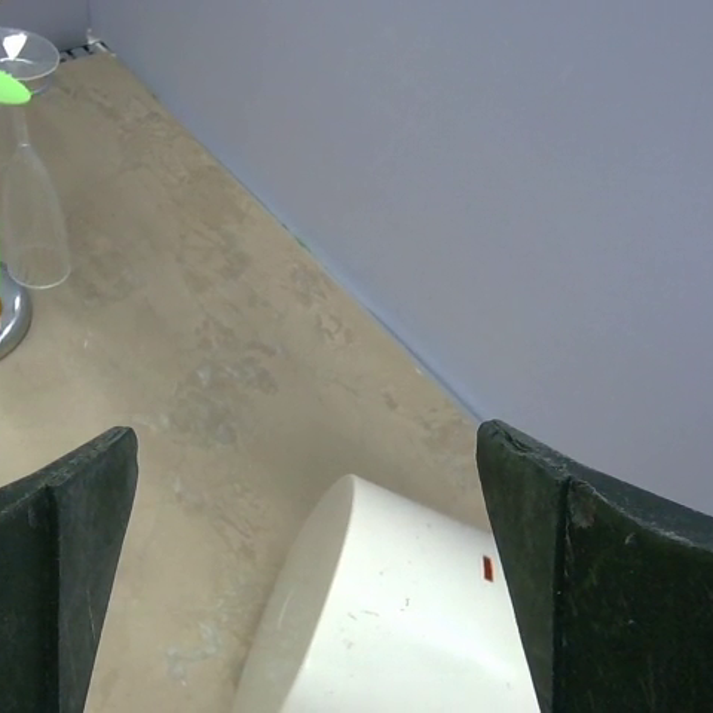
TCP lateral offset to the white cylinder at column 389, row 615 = Right 2.1 in.
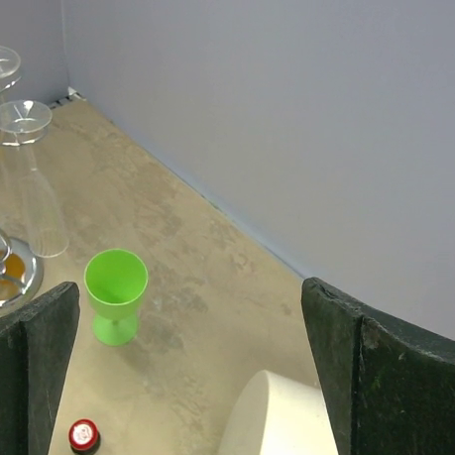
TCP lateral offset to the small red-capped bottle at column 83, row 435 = Left 5.2 in.
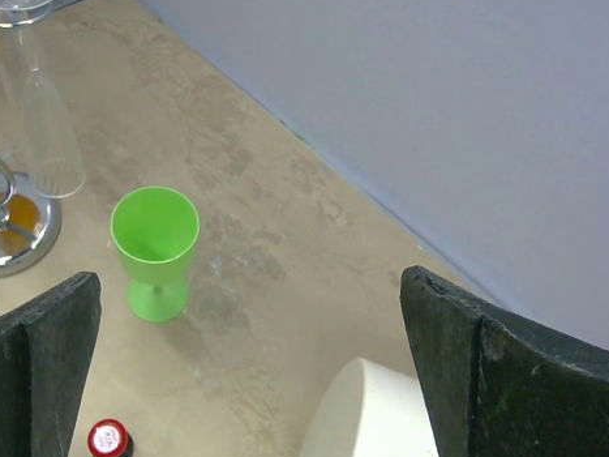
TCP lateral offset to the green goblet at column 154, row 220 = Left 3.9 in.
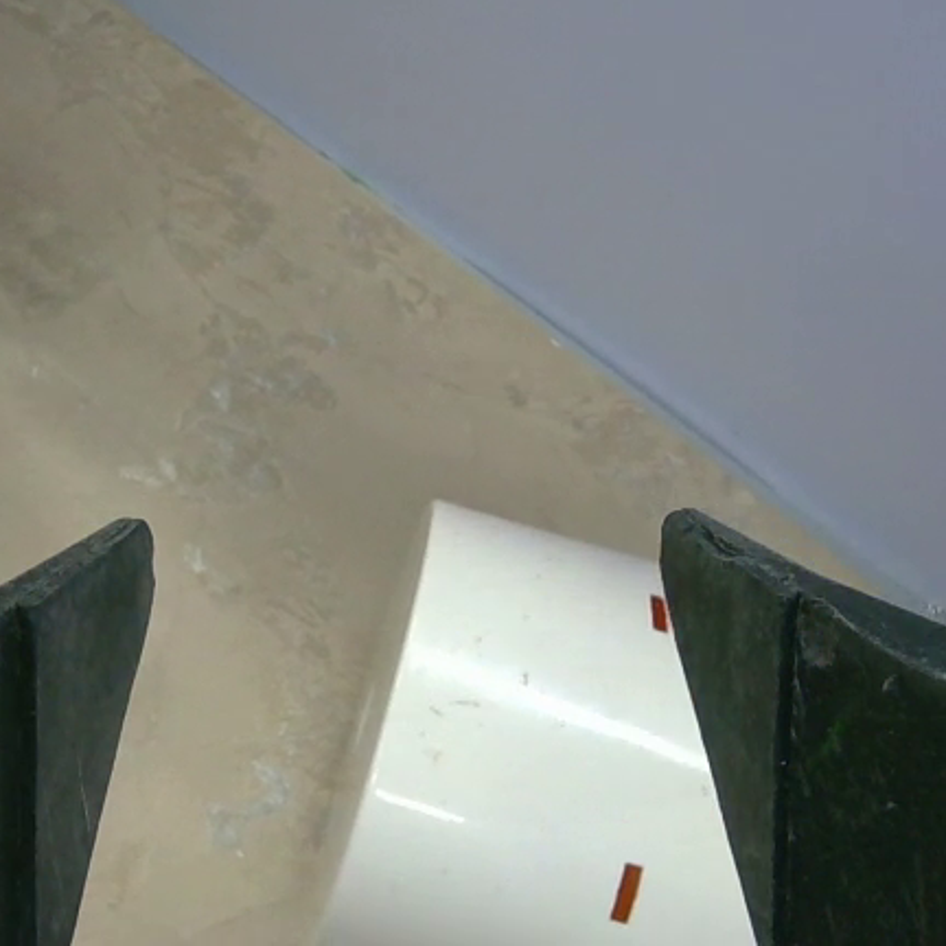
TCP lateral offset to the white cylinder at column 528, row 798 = Right 1.9 in.
